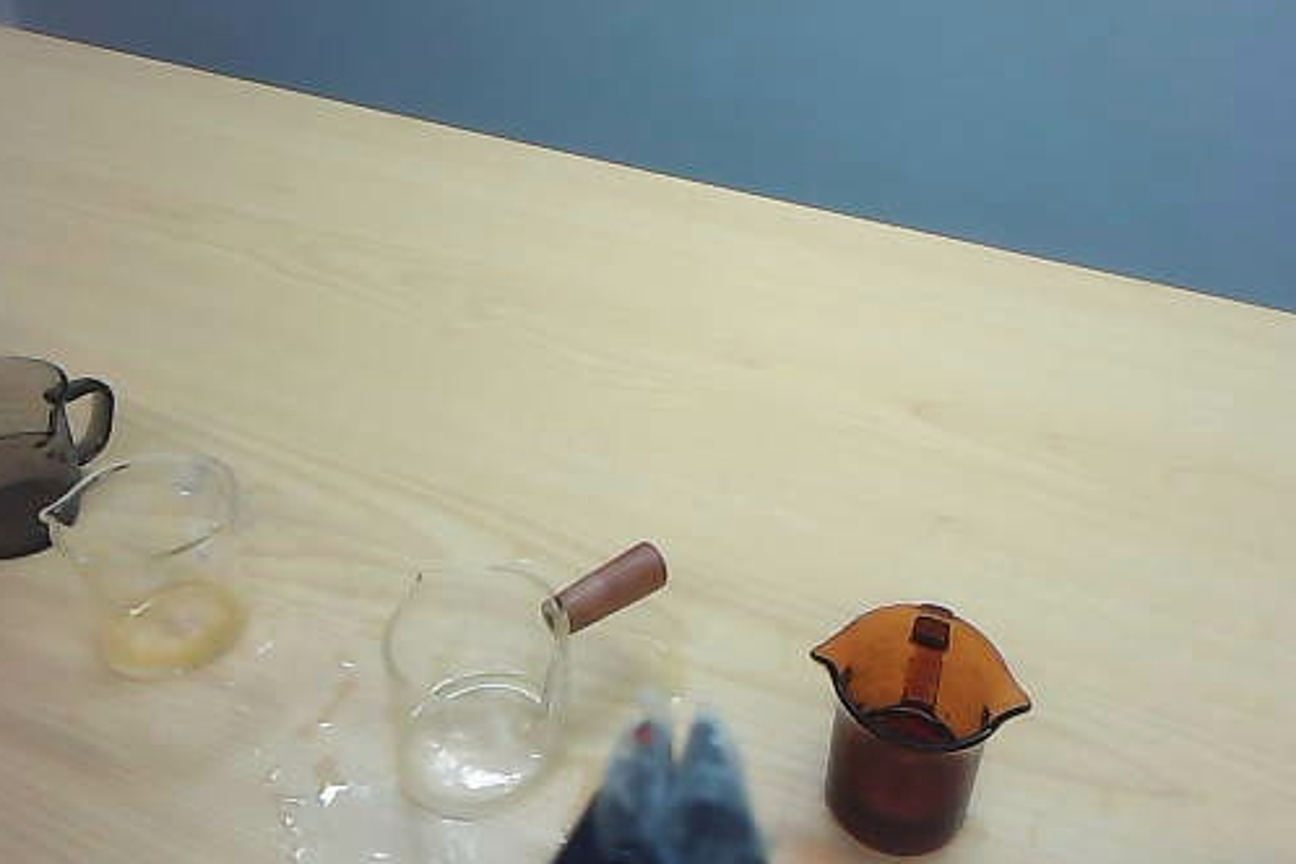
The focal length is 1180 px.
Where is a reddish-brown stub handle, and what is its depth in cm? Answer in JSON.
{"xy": [633, 573], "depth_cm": 43.7}
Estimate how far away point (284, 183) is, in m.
0.759
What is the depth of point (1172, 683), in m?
0.473
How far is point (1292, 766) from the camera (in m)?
0.444
